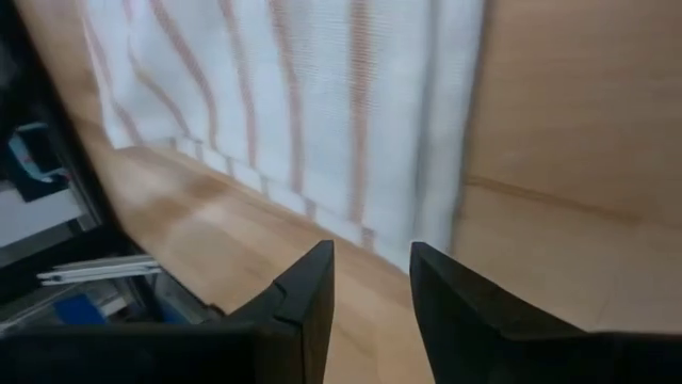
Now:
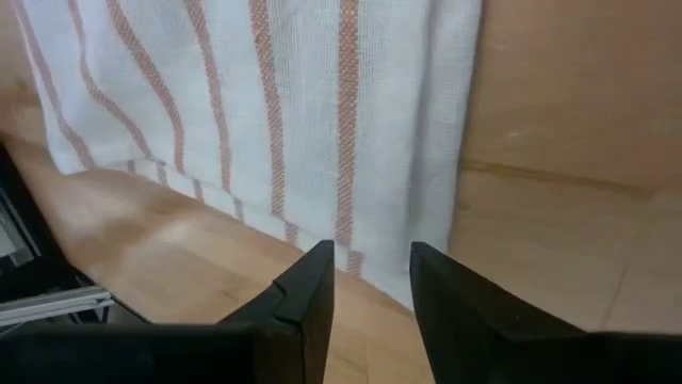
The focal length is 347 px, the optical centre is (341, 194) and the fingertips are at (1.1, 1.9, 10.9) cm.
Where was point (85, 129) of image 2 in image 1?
[133, 106]
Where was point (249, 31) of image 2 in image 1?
[269, 15]
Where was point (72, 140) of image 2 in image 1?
[123, 116]
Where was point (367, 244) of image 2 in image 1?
[378, 222]
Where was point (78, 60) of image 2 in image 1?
[125, 42]
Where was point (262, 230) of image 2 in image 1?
[284, 205]
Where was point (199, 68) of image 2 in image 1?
[228, 51]
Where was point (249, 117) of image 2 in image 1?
[272, 98]
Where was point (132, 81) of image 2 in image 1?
[170, 62]
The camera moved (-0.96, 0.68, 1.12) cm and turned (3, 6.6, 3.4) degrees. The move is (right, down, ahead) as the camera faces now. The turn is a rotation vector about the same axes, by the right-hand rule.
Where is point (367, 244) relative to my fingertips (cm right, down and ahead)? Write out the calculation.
In image 1: (378, 222)
Lens distortion: small
With the camera's turn undone = (378, 222) rotated by (-3, -6.6, -3.4) degrees = (340, 239)
Parallax in x = 340 − 367 = -27 px
Pixels from centre = 340 − 341 = -1 px
Depth = (focal length × move right − pixels from centre × move ahead) ÷ parallax = (347 × (-0.96) − (-1) × 1.12) ÷ (-27) = (-333.12 − (-1.12)) ÷ (-27) = -332 ÷ (-27) = 12.3 cm
Right of the camera = (x − centre x) × depth ÷ focal length = (367 − 341) × 12.3 ÷ 347 = 0.9 cm
Down from the camera = (y − centre y) × depth ÷ focal length = (244 − 194) × 12.3 ÷ 347 = 1.8 cm
From the fingertips = (right, down, depth) − fingertips = (0.9, 1.8, 12.3) − (1.1, 1.9, 10.9) = (-0.2, -0.1, 1.4) cm
Between the fingers? maybe
